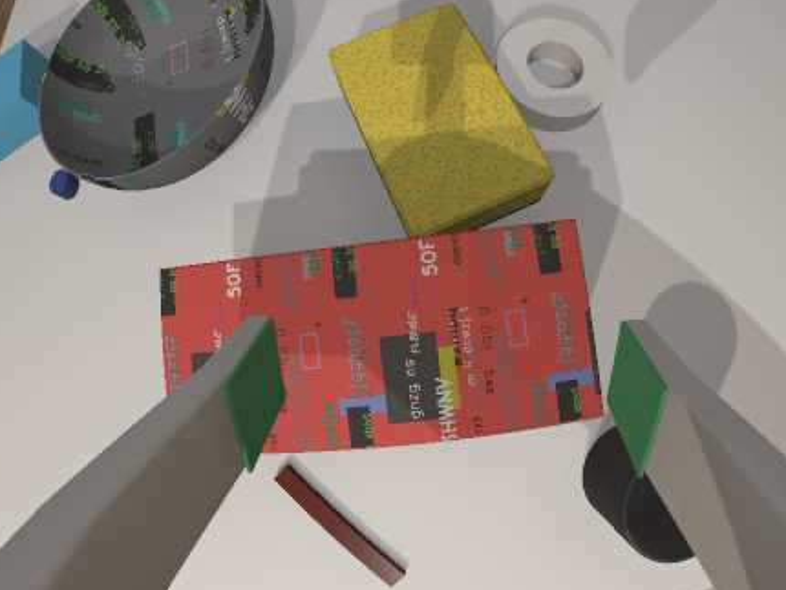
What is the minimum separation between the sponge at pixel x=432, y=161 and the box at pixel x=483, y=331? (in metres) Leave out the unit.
0.01
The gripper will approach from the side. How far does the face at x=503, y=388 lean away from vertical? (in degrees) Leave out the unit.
90
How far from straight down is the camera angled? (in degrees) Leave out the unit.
9
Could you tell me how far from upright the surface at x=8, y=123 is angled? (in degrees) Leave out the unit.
0
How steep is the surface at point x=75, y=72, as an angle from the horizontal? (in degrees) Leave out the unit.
77
